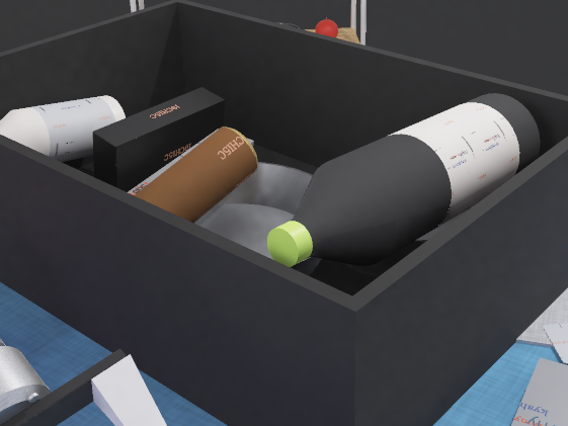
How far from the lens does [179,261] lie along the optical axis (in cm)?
64.5

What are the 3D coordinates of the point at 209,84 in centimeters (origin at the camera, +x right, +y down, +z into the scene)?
(-9.9, -17.0, 115.0)

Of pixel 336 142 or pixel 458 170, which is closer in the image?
pixel 458 170

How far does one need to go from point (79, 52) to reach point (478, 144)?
0.526 m

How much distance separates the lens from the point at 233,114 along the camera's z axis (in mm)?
1142

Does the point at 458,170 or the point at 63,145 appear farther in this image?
the point at 63,145

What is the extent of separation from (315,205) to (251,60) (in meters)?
0.481

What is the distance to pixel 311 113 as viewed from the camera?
1.044m

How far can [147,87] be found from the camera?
3.723 feet

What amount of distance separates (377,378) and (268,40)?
0.565 meters

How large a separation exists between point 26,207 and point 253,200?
0.941ft

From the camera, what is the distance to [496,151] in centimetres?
74.8

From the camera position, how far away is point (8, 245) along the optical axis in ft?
2.736

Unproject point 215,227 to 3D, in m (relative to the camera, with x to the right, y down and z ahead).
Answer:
(-0.075, 0.015, 0.948)

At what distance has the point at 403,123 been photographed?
0.954 m

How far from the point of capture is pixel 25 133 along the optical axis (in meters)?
0.946
